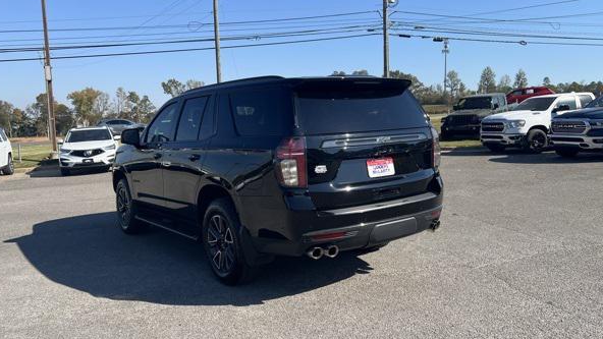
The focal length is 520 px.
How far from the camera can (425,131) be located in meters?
4.95

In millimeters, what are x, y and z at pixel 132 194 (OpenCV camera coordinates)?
(-2268, 342, 7006)

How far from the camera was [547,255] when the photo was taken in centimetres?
550

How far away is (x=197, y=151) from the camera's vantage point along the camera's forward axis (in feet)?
17.4

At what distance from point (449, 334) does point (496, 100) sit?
62.2 ft

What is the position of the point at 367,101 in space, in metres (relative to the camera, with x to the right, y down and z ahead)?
(0.59, -0.61, 4.68)

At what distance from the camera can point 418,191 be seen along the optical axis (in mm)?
4794

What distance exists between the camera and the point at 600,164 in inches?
514

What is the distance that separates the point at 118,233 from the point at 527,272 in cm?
536

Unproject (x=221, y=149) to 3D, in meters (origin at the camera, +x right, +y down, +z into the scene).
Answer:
(-0.75, -0.19, 4.91)

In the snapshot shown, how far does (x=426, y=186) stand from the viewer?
4.87 m

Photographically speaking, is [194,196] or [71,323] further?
[194,196]

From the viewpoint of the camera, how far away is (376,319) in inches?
158

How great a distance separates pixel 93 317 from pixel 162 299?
594 mm

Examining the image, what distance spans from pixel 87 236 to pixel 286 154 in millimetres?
4387

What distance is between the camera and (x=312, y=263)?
558cm

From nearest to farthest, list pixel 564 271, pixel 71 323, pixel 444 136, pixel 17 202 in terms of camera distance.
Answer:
pixel 71 323 → pixel 564 271 → pixel 17 202 → pixel 444 136

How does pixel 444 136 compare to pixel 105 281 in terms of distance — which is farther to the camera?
pixel 444 136

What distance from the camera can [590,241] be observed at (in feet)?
19.6

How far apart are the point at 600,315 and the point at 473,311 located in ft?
3.00

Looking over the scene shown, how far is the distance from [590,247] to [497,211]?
2.23 m

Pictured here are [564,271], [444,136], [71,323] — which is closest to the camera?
[71,323]
